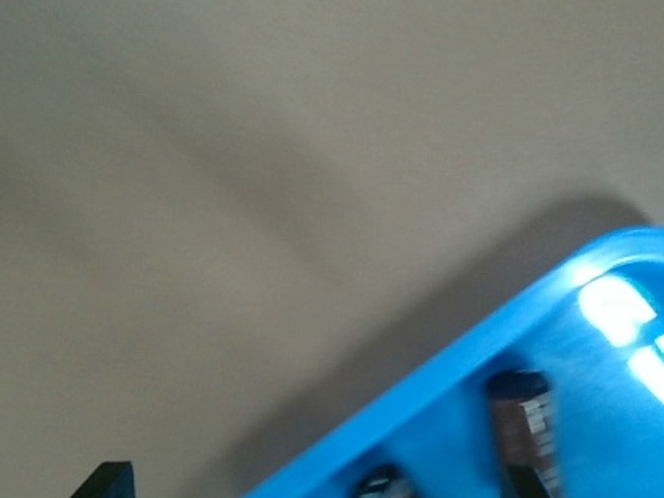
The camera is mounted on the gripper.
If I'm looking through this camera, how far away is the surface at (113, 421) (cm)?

29 centimetres

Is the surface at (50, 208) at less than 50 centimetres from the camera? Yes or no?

Yes

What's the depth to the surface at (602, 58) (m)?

0.24 metres

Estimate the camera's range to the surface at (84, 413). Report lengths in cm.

29 centimetres

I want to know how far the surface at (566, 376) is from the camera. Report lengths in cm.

27 centimetres

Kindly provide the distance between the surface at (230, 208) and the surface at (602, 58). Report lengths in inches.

6 inches

